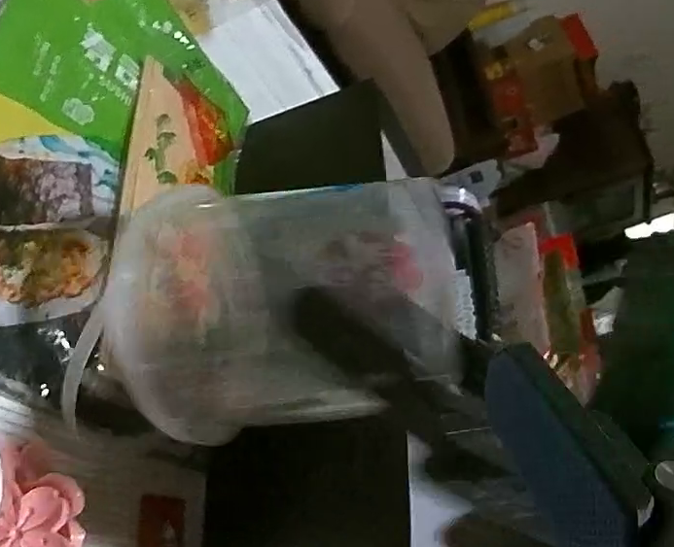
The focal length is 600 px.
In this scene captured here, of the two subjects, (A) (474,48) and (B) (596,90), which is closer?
(A) (474,48)

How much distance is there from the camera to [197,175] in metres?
0.359

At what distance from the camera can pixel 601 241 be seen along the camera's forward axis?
311.4cm

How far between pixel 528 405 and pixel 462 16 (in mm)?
1797

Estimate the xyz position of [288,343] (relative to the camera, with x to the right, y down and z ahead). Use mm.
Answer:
(-15, 22, 190)

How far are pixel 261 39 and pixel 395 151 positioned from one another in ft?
0.553

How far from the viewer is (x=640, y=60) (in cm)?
236.9

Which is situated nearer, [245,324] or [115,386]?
[245,324]

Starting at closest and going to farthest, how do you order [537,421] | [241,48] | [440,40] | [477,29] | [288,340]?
[537,421], [288,340], [241,48], [440,40], [477,29]

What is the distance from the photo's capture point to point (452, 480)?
0.164 m

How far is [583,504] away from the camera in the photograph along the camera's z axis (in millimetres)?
82

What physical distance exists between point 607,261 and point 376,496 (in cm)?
315.5

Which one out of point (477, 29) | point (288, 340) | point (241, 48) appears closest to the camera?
point (288, 340)

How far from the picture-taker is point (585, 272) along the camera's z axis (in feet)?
10.200

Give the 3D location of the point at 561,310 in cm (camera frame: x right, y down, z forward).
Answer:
(31.0, 5.8, 79.3)

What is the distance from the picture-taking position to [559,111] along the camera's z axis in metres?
2.339

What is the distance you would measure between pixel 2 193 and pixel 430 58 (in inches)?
68.48

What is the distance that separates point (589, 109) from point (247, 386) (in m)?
2.681

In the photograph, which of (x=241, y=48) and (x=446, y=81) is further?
(x=446, y=81)

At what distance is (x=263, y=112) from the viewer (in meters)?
0.490

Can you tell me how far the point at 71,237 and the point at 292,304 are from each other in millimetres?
129

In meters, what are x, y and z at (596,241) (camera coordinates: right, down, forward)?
(1.438, -0.128, 3.113)

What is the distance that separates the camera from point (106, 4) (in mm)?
307
